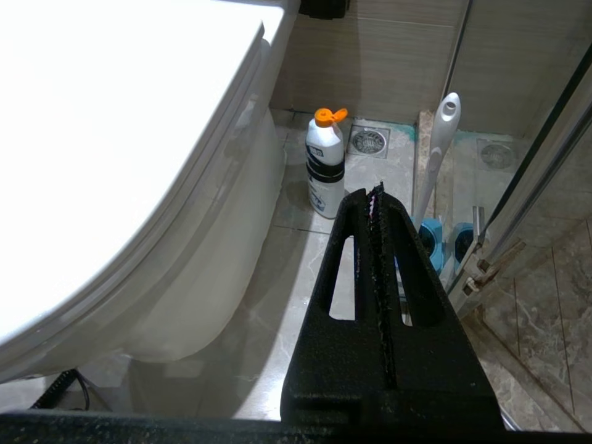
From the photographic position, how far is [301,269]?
2.538 ft

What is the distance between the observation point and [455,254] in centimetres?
50.4

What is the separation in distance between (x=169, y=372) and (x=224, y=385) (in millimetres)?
99

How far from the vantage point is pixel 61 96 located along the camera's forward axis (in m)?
0.441

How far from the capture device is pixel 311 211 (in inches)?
33.51

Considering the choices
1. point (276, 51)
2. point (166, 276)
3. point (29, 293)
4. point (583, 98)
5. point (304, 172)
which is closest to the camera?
point (583, 98)

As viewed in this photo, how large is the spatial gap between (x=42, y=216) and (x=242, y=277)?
1.413 feet

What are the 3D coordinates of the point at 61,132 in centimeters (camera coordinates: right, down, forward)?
(-23.1, -8.8, 41.0)

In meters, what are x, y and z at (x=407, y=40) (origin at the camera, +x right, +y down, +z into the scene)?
(0.229, -0.372, 0.793)

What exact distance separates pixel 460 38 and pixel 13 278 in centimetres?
77.2

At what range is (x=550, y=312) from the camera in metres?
0.663

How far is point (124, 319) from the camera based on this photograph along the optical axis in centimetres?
39.2

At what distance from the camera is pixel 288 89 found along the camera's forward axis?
969 millimetres

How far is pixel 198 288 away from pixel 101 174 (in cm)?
29.5

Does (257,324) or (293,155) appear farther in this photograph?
(293,155)

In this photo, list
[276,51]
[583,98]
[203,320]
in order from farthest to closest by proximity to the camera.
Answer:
[203,320] → [276,51] → [583,98]

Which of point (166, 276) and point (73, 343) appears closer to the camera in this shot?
point (73, 343)

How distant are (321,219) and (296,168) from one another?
151 mm

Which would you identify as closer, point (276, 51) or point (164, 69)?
point (164, 69)

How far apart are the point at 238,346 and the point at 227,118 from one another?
1.371 ft

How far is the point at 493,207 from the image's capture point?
0.399m

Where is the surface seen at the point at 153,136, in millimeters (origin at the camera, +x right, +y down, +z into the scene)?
(-138, -83, 398)

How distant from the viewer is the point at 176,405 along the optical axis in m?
0.655
